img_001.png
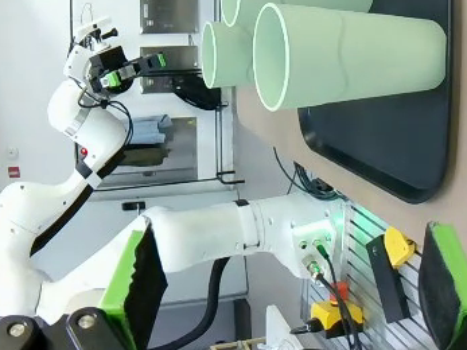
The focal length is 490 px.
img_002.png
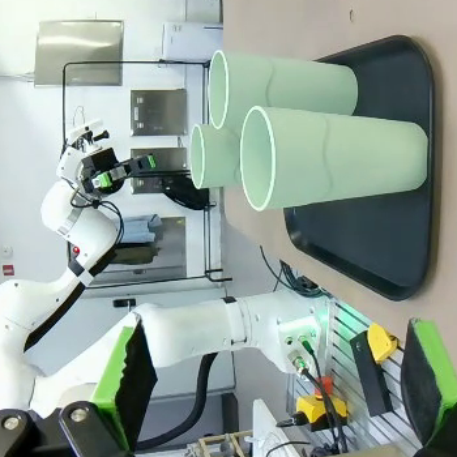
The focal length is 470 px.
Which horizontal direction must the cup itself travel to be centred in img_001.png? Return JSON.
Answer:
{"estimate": "left"}
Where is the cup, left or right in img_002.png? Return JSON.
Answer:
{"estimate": "right"}
